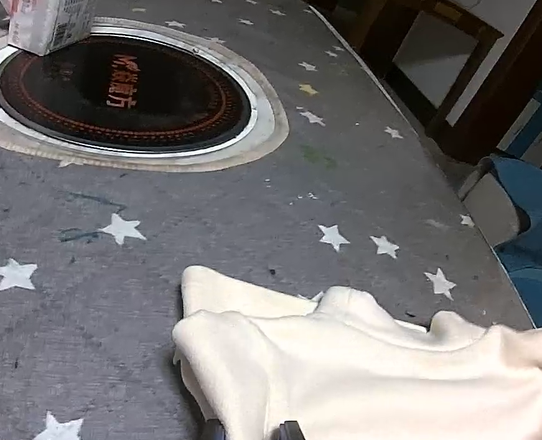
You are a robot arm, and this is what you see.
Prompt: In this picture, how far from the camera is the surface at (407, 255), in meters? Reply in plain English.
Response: The surface at (407, 255) appears at a camera distance of 0.346 meters.

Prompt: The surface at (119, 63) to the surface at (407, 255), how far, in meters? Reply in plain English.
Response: Going straight from the surface at (119, 63) to the surface at (407, 255) covers 0.322 meters.

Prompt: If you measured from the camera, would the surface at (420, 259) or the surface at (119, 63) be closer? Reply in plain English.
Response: Comparing the surface at (420, 259) with the surface at (119, 63), the nearer to the camera is the surface at (420, 259).

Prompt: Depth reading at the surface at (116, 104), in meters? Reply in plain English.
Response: The surface at (116, 104) sits 0.366 meters from the camera.

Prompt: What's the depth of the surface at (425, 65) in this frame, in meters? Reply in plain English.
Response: In camera coordinates, the surface at (425, 65) has a depth of 2.696 meters.

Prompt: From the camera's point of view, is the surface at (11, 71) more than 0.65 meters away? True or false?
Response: false

